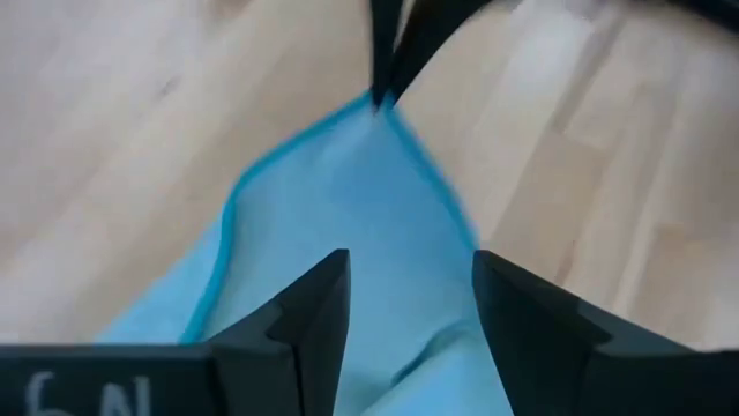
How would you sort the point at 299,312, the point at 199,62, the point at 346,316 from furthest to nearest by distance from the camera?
1. the point at 199,62
2. the point at 346,316
3. the point at 299,312

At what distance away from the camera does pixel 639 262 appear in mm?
243

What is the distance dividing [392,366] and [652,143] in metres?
0.243

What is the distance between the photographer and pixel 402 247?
0.234 m

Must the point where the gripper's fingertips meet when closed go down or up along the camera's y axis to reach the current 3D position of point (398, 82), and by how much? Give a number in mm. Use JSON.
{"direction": "up", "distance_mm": 78}

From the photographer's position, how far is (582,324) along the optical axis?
0.207ft

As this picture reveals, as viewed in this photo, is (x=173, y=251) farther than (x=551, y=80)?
No

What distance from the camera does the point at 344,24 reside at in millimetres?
282

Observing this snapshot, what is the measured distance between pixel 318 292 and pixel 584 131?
26.5 centimetres

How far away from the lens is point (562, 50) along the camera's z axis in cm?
28.9

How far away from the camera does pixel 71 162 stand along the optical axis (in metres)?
0.233

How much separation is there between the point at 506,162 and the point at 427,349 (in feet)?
0.439

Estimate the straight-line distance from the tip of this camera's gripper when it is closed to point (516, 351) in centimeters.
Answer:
3.9

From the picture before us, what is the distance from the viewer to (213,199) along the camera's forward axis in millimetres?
234

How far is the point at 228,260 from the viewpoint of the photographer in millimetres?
224

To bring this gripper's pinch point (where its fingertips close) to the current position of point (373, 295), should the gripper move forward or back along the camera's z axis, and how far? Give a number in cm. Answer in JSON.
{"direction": "forward", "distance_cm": 11.6}

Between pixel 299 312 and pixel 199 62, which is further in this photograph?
pixel 199 62

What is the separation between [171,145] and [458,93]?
199mm

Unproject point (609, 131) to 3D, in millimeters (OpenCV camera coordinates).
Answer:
(175, -56, 270)

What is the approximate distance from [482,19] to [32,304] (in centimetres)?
35.3

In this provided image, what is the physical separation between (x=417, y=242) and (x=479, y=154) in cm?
7.7

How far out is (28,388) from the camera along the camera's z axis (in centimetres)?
3.8

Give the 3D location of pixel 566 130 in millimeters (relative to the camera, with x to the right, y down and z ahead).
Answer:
(143, -56, 268)

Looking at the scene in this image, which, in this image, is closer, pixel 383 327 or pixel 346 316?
pixel 346 316

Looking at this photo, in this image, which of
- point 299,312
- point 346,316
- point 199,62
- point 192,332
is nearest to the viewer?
point 299,312

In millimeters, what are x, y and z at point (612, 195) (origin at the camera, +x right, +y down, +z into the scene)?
(168, -9, 255)

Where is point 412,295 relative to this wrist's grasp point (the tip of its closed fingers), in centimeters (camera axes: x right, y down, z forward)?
(1.7, 3.3, 11.7)
